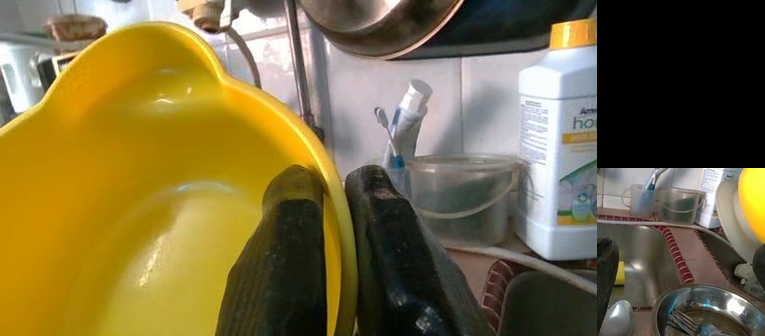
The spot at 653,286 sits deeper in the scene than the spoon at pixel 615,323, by 0.31 m.
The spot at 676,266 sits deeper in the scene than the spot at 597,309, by 0.34 m.
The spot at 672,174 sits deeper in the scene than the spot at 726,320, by 0.32 m.
